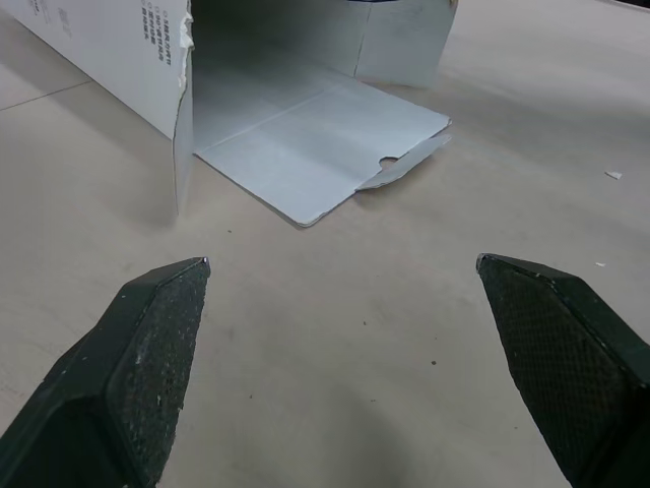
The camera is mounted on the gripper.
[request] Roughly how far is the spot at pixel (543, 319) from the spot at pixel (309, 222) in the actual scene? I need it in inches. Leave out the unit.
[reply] 5.2
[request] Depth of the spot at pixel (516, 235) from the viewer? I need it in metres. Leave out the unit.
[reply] 0.204
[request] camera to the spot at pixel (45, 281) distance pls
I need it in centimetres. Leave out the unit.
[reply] 15.8
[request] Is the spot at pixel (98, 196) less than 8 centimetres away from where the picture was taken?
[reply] nope
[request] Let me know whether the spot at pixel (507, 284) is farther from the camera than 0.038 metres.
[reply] yep
